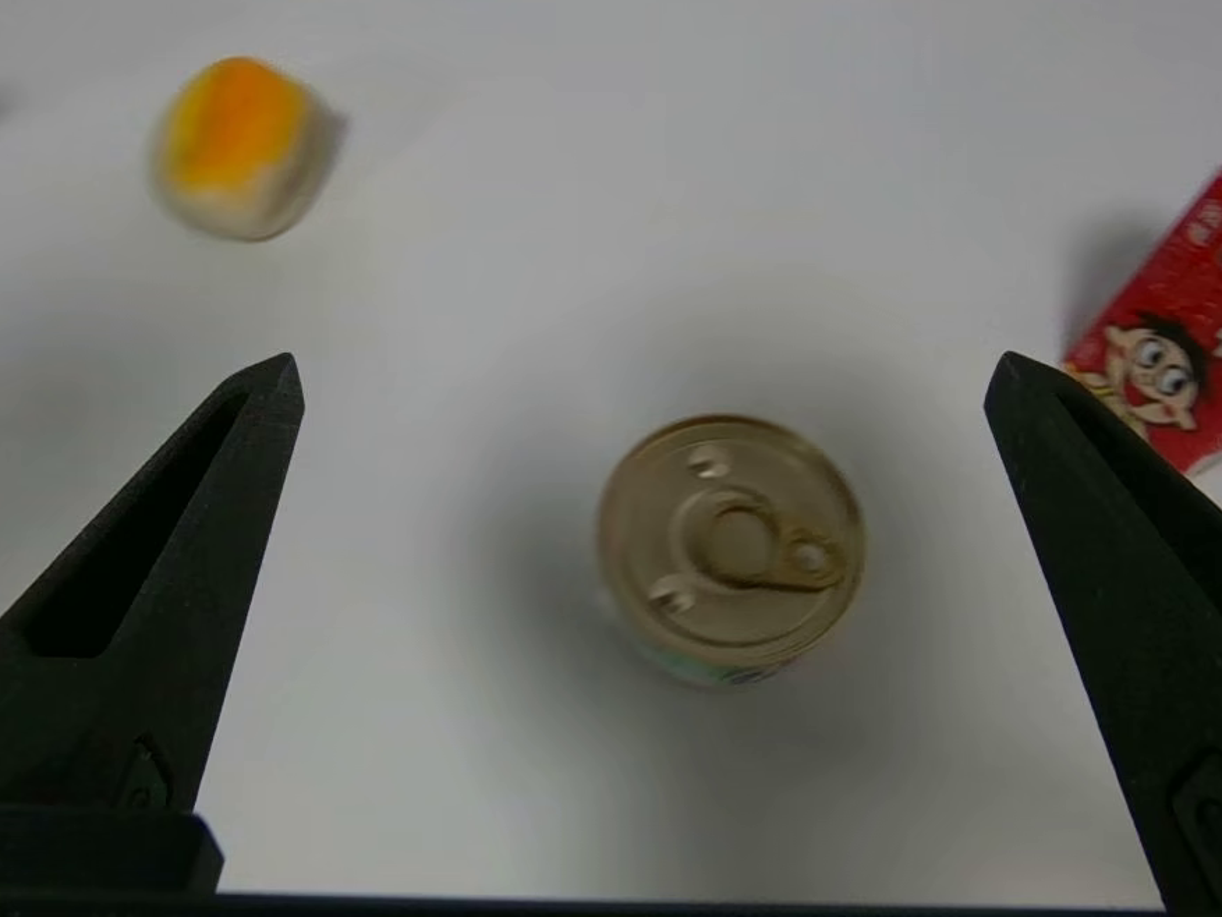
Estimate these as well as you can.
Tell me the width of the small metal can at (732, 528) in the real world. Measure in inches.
2.6in.

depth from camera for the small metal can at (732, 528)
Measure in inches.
8.8in.

